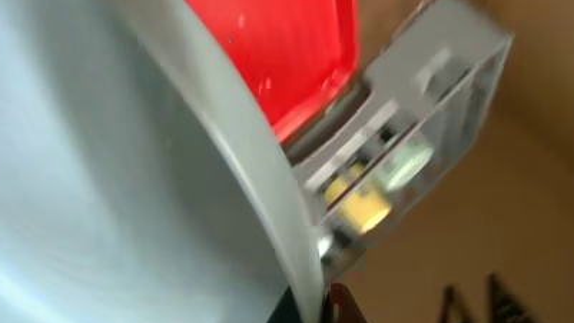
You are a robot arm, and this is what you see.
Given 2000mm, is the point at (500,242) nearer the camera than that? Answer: Yes.
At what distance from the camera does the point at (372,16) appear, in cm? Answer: 50cm.
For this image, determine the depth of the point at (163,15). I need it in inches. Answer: 3in.
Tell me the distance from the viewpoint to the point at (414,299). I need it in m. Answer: 0.86m.
